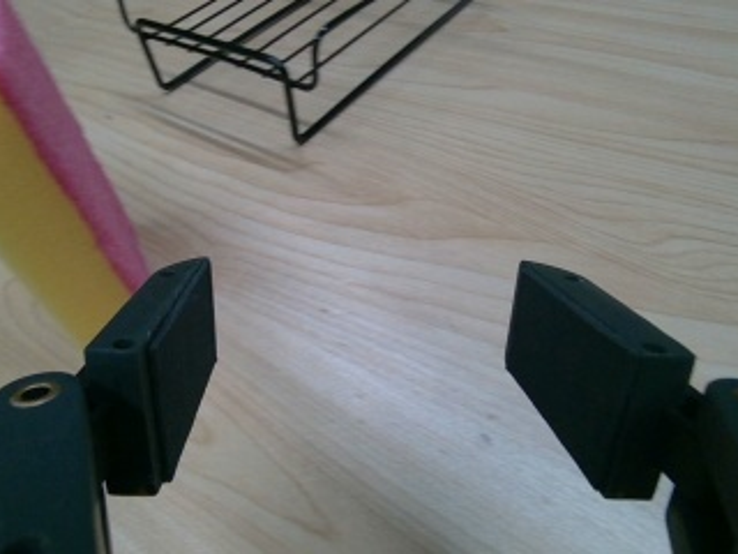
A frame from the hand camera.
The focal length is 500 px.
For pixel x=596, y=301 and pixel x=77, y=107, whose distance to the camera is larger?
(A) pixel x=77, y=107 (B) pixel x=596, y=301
(A)
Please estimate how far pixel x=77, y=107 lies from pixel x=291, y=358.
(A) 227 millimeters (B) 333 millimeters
(A)
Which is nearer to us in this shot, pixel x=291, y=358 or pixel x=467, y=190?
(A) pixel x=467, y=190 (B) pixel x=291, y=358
(B)
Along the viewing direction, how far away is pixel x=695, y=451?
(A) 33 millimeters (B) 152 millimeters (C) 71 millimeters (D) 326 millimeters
(C)
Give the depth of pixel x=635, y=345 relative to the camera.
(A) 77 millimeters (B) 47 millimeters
(A)
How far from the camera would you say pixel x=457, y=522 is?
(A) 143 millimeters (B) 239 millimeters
(A)
